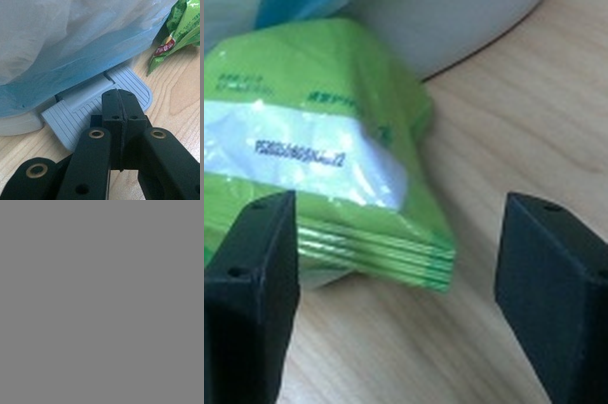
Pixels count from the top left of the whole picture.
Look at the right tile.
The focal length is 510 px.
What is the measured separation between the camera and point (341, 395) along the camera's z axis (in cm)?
15.2

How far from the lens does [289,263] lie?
0.091m

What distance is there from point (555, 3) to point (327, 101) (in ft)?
0.449

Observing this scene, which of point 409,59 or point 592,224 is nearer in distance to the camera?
point 592,224

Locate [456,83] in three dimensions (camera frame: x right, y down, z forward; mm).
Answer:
(20, -48, 210)

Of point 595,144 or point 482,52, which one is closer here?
point 595,144

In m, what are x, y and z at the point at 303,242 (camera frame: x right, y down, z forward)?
(-0.026, 0.010, 0.126)

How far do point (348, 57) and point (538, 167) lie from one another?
3.11 inches

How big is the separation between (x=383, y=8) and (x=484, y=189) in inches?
2.80

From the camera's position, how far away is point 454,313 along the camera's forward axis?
6.31 inches

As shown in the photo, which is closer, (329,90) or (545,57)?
(329,90)

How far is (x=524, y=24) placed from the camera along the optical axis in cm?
22.0

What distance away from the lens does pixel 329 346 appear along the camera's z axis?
6.33 inches

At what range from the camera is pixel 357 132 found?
124mm

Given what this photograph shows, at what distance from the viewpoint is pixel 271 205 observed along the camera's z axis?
0.300 ft

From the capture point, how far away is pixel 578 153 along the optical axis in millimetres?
183

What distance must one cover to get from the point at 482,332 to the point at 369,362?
3.5cm
